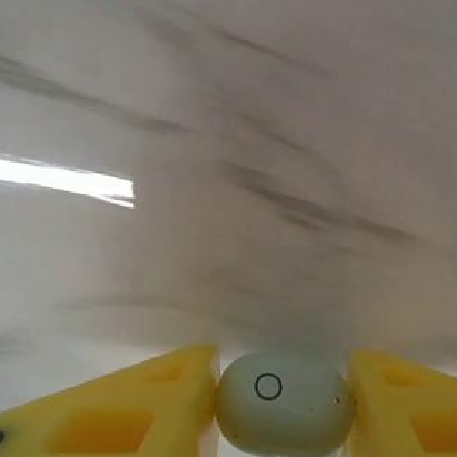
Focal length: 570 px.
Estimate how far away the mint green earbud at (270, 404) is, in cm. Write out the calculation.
Real span ~ 2.0 cm
Opposite edges: (216, 397), (351, 415)
Span in the image = sqrt((351 - 216)**2 + (415 - 397)**2) = 136 px
Depth = focal length * real span / span in the image = 570 * 2.0 / 136 = 8.4 cm
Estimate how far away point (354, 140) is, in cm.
8.3
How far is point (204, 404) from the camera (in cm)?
7.9
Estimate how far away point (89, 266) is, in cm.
9.4
